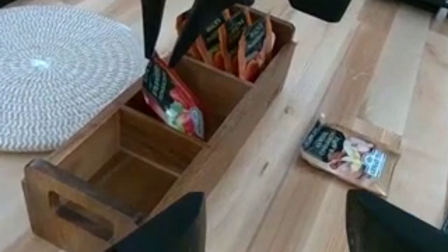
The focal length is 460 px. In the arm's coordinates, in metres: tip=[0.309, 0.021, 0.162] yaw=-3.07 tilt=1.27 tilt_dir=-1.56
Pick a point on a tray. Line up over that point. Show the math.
Tray: at (154, 153)
Where the gripper would land: below the picture
Gap right in the picture ~ -0.042 m
Gap up in the picture ~ 0.168 m
Picture right, in the arm's axes = (cos(yaw), sin(yaw)) = (cos(-3.07), sin(-3.07)) = (-0.997, -0.072)
Picture up, in the arm's axes = (-sin(yaw), cos(yaw)) = (0.072, -0.997)
Move = gap right * picture right + gap up * picture up = -0.042 * (-0.997, -0.072) + 0.168 * (0.072, -0.997) = (0.054, -0.164) m
Goal = tip + move = (0.309, 0.021) + (0.054, -0.164) = (0.363, -0.143) m
Length of the move = sqrt(0.054**2 + (-0.164)**2) = 0.173 m
Lined up already (within 0.02 m)? 0.173 >= 0.02, so no
